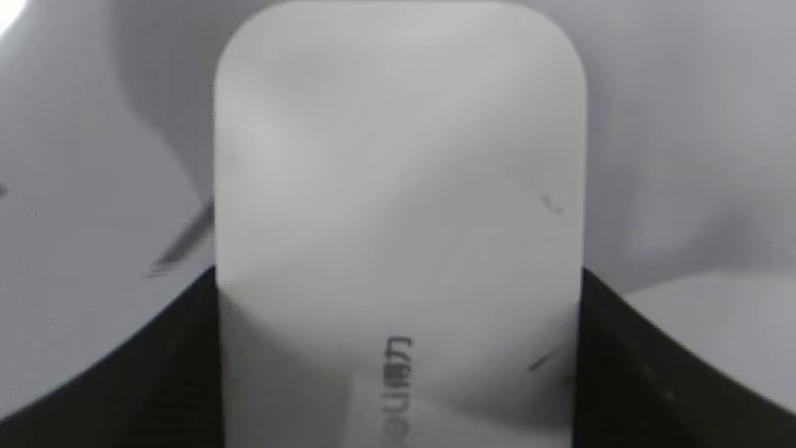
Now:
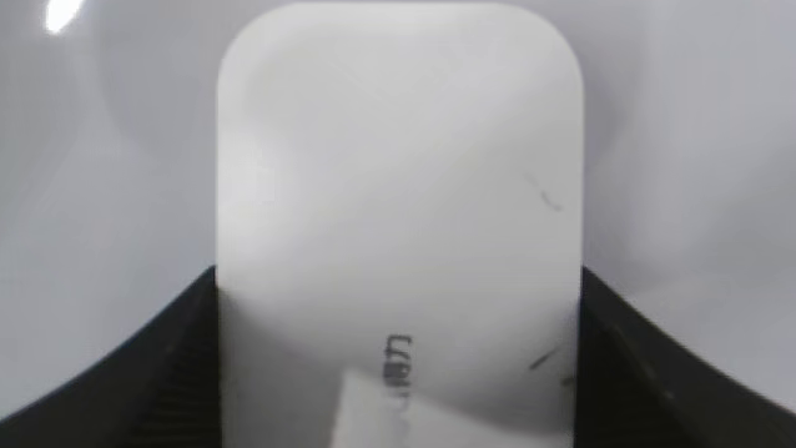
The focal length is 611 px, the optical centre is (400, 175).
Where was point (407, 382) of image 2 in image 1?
moved
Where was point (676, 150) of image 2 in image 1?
out of view
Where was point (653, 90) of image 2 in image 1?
out of view
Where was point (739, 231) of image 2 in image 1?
out of view
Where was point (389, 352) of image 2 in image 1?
moved
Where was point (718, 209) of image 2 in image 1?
out of view
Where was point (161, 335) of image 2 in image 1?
on the gripper
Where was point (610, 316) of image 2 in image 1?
on the gripper
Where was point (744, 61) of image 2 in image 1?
out of view
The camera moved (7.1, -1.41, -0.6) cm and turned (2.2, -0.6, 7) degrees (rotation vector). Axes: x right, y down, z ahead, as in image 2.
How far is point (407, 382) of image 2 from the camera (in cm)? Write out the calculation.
In image 1: it moved, so can't triangulate
Estimated depth ≈ 10.3 cm
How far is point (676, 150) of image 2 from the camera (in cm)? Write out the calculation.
In image 1: out of view, so can't triangulate
Estimated depth ≈ 13.4 cm
